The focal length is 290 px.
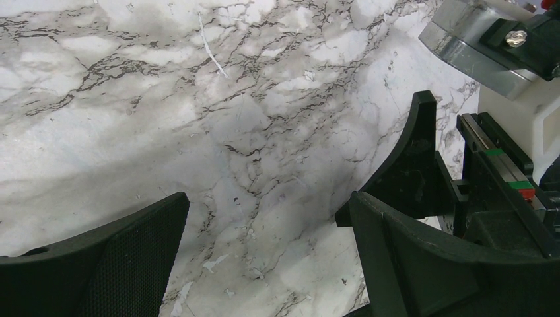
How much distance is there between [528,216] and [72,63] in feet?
0.679

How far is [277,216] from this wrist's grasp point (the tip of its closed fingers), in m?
0.071

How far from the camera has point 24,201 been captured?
0.136m

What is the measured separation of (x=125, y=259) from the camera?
9.0cm

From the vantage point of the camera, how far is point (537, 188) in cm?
10.9

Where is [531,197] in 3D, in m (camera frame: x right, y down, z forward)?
(0.093, 0.013, 0.106)

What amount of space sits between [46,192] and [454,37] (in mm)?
195

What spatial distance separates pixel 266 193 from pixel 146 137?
3.52 inches

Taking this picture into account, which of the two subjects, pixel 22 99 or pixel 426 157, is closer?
pixel 22 99

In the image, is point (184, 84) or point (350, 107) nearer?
point (184, 84)

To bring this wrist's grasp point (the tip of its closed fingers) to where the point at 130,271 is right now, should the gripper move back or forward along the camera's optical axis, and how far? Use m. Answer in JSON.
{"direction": "back", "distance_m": 0.057}

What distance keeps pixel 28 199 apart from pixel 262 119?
0.139 metres

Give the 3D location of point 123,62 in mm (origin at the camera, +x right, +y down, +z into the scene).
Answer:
(-89, -55, 158)

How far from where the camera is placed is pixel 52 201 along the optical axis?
142 millimetres

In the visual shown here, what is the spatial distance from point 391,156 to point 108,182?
184 millimetres

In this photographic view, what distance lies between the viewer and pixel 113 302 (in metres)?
0.083

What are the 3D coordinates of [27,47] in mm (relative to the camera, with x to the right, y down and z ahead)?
(-122, -55, 135)

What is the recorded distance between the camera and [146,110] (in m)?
0.165

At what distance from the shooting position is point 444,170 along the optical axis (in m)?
0.195

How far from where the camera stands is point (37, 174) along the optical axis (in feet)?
0.454

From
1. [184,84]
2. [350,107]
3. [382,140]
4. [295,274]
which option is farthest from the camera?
[382,140]

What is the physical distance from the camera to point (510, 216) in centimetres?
9.6

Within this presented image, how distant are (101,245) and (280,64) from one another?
17.5cm

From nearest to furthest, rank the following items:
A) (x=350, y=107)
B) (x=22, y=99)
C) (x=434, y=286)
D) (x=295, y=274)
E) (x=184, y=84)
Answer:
(x=434, y=286) < (x=22, y=99) < (x=184, y=84) < (x=295, y=274) < (x=350, y=107)

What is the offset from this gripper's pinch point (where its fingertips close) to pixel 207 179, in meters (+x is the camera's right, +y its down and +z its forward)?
(-0.042, -0.007, 0.036)

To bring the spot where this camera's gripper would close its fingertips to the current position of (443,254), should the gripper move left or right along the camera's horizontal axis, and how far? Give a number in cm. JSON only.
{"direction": "right", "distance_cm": 4.7}

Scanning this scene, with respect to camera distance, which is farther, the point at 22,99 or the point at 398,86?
the point at 398,86
